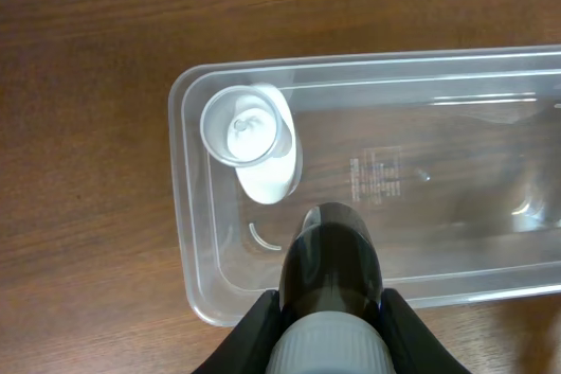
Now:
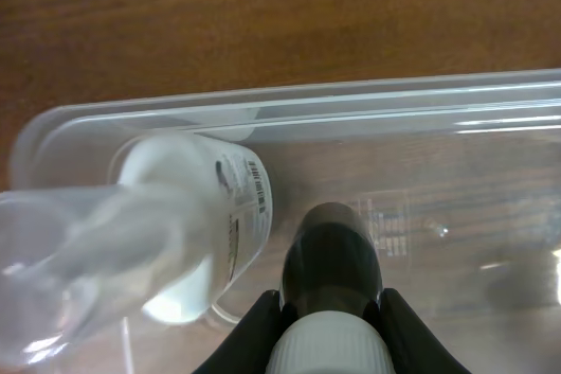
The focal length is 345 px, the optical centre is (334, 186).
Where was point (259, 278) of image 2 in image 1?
[290, 214]
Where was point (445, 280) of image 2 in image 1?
[428, 214]
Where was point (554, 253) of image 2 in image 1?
[506, 194]
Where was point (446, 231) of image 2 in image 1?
[428, 178]
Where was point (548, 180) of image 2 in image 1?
[501, 140]
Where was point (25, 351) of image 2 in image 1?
moved
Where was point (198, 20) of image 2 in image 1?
[245, 20]
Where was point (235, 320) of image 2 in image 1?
[272, 247]
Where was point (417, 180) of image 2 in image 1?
[407, 140]
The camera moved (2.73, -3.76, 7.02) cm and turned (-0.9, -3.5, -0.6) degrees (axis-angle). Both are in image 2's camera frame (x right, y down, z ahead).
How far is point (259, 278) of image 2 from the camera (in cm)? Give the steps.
Same point in image 1: (290, 214)
Lens distortion: small
Corrected for the turn = (290, 214) rotated by (0.9, 3.5, 0.6) degrees = (311, 208)
Shift in y = 208 - 278 = -70 px
Pixels from centre = 208 - 186 = 22 px
Depth = (focal length * move down - pixels from centre * move ahead) / shift = (345 * (-3.76) - 22 * 7.02) / (-70) = (-1297.2 - 154.44) / (-70) = -1451.64 / (-70) = 20.7 cm
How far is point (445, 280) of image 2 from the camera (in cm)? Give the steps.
Same point in image 1: (428, 214)
Lens distortion: small
Corrected for the turn = (428, 214) rotated by (0.9, 3.5, 0.6) degrees = (451, 210)
Shift in y = 210 - 280 = -70 px
Pixels from centre = 210 - 186 = 24 px
Depth = (focal length * move down - pixels from centre * move ahead) / shift = (345 * (-3.76) - 24 * 7.02) / (-70) = (-1297.2 - 168.48) / (-70) = -1465.68 / (-70) = 20.9 cm
